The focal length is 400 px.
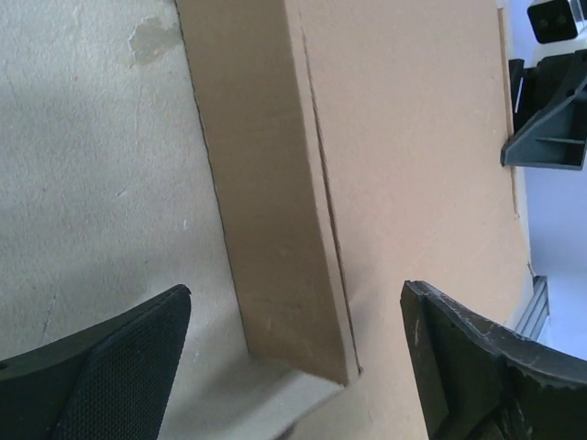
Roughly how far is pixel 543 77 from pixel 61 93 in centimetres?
38.4

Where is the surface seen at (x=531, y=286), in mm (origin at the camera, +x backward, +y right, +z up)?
(-617, 389, -109)

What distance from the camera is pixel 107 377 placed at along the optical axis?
9.0 cm

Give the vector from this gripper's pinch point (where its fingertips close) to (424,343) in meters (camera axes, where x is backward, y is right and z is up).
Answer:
(0.024, 0.039, -0.015)

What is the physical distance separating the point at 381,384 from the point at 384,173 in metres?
0.10

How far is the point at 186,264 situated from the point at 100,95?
0.07m

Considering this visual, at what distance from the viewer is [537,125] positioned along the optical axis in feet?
1.04

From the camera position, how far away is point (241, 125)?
162mm

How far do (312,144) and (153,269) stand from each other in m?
0.08

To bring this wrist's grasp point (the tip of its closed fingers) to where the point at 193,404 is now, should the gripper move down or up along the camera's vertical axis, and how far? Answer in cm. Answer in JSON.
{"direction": "down", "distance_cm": 5.5}

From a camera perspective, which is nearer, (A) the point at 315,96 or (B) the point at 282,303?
(A) the point at 315,96

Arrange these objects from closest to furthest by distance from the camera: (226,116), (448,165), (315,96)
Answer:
(315,96) < (226,116) < (448,165)

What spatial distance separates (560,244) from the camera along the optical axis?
2.062 feet

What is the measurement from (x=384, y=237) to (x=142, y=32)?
5.21 inches

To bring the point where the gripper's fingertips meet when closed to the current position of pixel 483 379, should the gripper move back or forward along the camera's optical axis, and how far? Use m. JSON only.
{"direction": "back", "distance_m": 0.068}

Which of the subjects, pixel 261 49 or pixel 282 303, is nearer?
pixel 261 49

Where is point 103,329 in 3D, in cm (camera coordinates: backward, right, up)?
(-10.0, -4.6, -2.7)

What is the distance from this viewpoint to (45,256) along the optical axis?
13.7 cm

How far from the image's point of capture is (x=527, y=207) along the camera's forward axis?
64.7 cm

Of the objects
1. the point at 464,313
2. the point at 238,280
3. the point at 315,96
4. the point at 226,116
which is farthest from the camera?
the point at 238,280

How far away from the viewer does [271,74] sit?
0.15 meters

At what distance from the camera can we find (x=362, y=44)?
6.69 inches

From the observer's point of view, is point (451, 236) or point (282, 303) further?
point (451, 236)

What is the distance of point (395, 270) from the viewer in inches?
7.33

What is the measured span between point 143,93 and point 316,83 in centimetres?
7.0

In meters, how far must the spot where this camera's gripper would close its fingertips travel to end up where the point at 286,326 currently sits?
0.03

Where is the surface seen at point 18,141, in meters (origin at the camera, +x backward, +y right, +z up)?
(-0.132, -0.088, 0.025)
